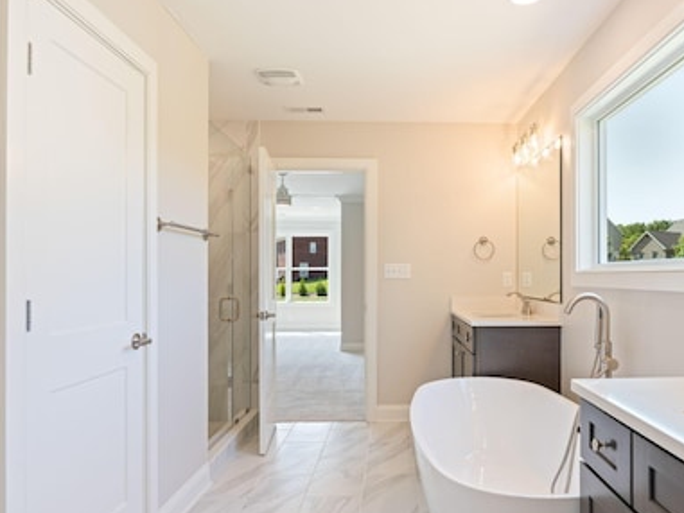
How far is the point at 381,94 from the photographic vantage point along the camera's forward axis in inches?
130

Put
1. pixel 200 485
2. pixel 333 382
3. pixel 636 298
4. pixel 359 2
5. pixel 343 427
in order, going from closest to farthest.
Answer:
1. pixel 636 298
2. pixel 359 2
3. pixel 200 485
4. pixel 343 427
5. pixel 333 382

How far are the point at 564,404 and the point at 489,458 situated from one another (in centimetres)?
56

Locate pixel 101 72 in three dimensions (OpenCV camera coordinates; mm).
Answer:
(-809, -632, 1895)

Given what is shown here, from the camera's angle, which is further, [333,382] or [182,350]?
[333,382]

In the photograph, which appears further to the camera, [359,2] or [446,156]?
[446,156]

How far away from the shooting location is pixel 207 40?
267cm

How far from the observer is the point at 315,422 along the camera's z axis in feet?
12.8

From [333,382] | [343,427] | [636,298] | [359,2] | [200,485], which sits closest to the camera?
[636,298]

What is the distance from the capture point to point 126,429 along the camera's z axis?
78.8 inches

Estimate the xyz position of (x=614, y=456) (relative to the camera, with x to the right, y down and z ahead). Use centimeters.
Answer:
(62, 46, 104)

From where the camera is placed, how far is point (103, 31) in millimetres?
1888

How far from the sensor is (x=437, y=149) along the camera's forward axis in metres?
3.84

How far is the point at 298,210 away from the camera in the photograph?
9.34m

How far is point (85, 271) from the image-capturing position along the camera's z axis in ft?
5.85

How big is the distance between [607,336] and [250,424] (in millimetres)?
2666

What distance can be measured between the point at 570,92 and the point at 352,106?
150cm

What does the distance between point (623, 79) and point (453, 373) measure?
2.39 metres

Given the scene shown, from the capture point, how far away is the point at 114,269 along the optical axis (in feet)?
6.37

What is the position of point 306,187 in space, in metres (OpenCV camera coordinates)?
(-0.44, -0.94, 7.06)

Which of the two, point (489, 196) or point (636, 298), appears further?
point (489, 196)

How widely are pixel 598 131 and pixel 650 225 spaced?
756 mm

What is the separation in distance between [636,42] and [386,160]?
7.11 feet
